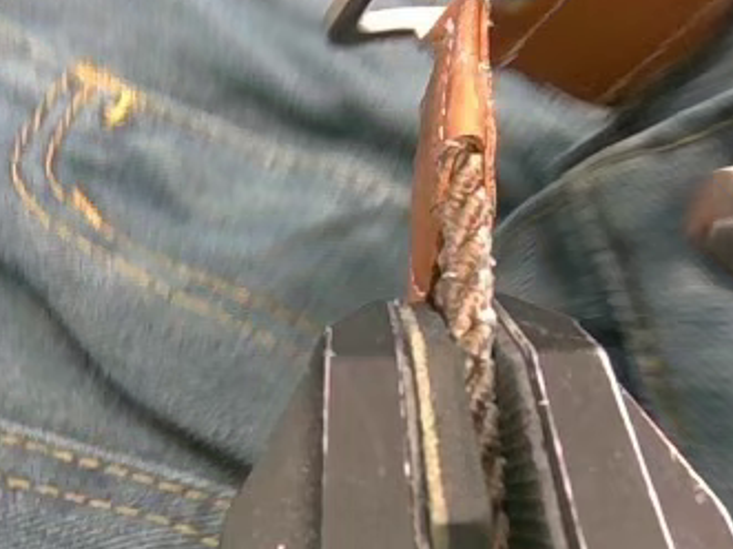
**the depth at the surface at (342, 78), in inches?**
7.4

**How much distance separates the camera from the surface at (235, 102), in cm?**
18.2

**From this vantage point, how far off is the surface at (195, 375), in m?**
0.144

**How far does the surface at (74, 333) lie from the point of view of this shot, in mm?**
148

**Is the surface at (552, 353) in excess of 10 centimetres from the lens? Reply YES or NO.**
NO

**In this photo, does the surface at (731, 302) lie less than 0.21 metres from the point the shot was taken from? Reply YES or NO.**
YES

